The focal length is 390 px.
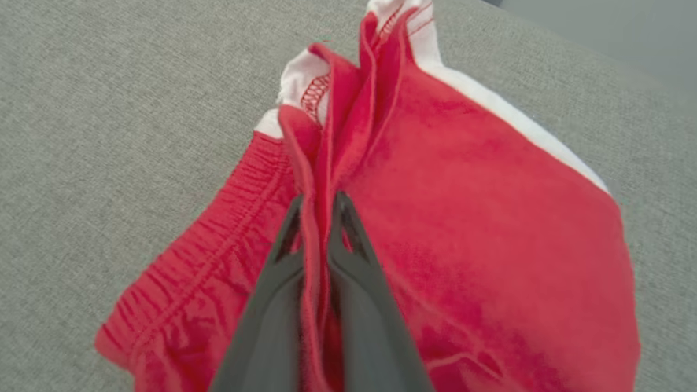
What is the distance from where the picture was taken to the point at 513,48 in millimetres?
245

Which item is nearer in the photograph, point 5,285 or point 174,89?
point 5,285

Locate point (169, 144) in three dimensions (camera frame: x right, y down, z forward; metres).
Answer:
(-0.087, -0.025, 0.180)

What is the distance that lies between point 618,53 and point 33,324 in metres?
0.661

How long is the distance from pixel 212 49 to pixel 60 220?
11.6 centimetres

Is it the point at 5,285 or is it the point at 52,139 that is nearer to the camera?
the point at 5,285

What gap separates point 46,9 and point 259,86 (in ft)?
0.458

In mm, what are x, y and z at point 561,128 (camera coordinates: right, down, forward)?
(113, -36, 219)

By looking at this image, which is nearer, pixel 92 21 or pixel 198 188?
pixel 198 188

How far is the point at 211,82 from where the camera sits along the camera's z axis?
0.196m

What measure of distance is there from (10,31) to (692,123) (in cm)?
40.4

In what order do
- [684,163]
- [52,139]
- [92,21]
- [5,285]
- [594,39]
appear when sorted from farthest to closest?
[594,39]
[684,163]
[92,21]
[52,139]
[5,285]

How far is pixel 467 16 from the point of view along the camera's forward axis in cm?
25.5

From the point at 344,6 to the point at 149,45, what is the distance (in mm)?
118

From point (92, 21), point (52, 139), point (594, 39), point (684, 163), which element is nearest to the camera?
point (52, 139)

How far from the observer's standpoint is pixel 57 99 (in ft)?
0.595

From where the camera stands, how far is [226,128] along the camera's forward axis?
0.614 feet

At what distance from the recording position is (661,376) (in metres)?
0.175

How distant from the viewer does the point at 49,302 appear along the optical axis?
151 mm

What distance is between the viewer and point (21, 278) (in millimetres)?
152

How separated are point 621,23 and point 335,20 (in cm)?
45.0

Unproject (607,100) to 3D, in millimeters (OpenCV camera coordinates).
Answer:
(151, -56, 239)

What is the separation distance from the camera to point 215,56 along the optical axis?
0.203 metres
